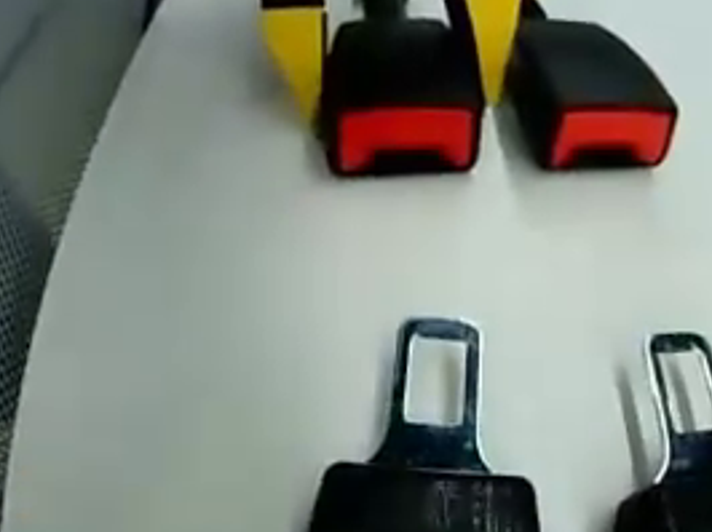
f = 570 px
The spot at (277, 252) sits 17.8 centimeters from the camera.
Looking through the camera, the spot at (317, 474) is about 13.7 centimeters away.
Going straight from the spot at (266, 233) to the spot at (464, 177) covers 7.0 centimeters.
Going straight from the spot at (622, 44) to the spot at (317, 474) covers 19.3 centimeters.
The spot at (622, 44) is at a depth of 19.7 centimeters.
